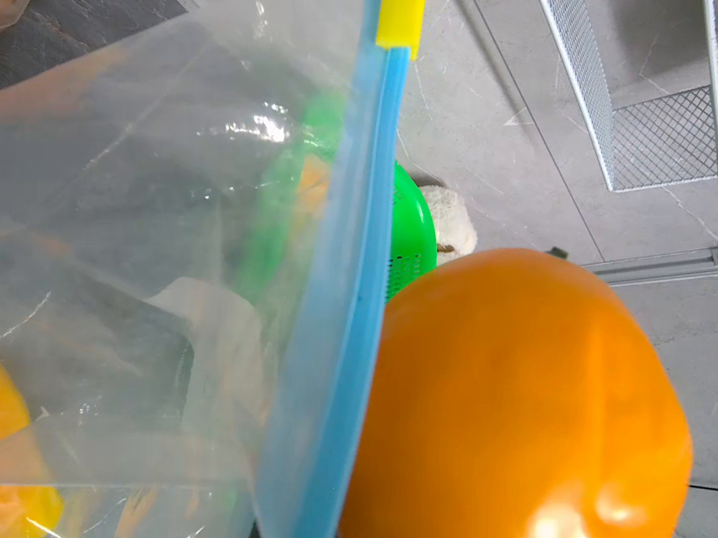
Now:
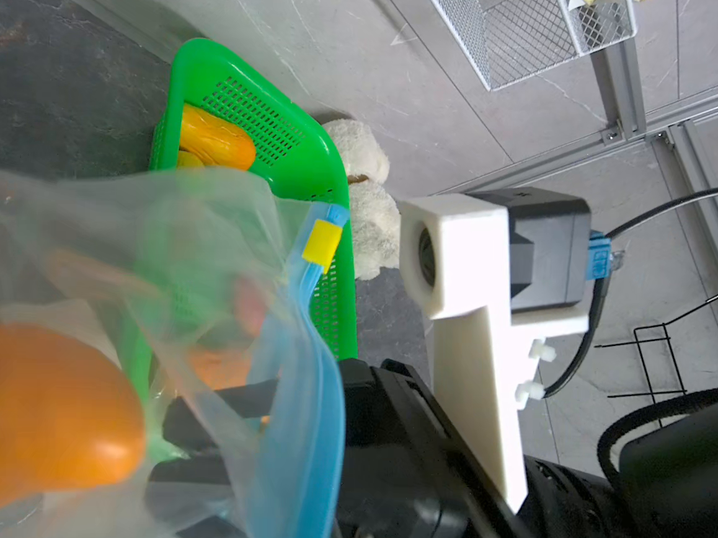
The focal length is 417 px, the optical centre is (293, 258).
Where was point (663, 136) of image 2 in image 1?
out of view
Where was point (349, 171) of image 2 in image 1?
[439, 240]
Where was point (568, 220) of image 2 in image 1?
moved
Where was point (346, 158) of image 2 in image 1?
[438, 227]
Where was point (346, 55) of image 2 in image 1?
[456, 127]
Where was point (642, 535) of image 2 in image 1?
moved
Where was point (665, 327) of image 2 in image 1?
out of view
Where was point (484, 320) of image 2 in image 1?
moved
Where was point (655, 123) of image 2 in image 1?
out of view
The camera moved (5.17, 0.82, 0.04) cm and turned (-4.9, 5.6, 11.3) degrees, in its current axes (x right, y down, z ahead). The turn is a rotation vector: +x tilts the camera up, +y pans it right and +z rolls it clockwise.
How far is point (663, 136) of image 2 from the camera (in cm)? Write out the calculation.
Same point in image 1: out of view, so can't triangulate
Estimated depth ≈ 70.1 cm
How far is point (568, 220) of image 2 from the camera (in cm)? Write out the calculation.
Same point in image 1: it moved, so can't triangulate
Estimated depth ≈ 11.9 cm
